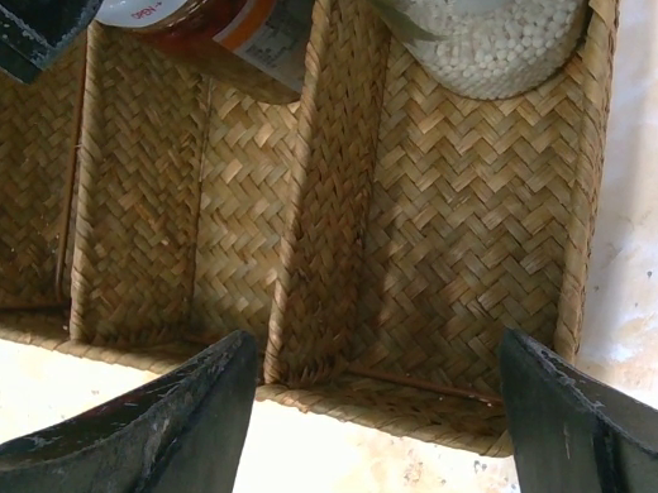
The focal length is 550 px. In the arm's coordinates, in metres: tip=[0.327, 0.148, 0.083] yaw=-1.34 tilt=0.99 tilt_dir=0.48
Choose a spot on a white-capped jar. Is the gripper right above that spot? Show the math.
White-capped jar: at (219, 10)
Spot straight below the gripper: (441, 331)
Error right in the picture ≈ -0.047 m
Error up in the picture ≈ 0.097 m
Picture right, in the arm's axes = (cos(yaw), sin(yaw)) = (cos(-1.34), sin(-1.34)) = (0.229, -0.973)
Picture up, in the arm's axes = (-sin(yaw), cos(yaw)) = (0.973, 0.229)
Move = error right * picture right + error up * picture up = -0.047 * (0.229, -0.973) + 0.097 * (0.973, 0.229) = (0.084, 0.068) m
Goal = tip + move = (0.327, 0.148) + (0.084, 0.068) = (0.411, 0.216) m
Length of the move = sqrt(0.084^2 + 0.068^2) = 0.108 m
Lined up (within 0.02 m)? 0.108 >= 0.02, so no
